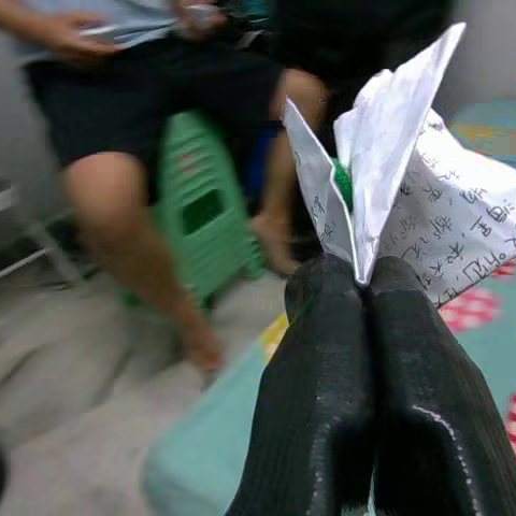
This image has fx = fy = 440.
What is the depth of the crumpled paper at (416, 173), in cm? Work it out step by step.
Actual span ≈ 5.8 cm
Edges: (363, 88), (483, 278)
Span in the image = √((483 - 363)² + (278 - 88)²) = 225 px
Depth = focal length × actual span / span in the image = 440 × 5.8 / 225 = 11.3 cm
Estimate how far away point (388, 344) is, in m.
0.065
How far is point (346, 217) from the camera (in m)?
0.093
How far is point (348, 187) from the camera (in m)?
0.102
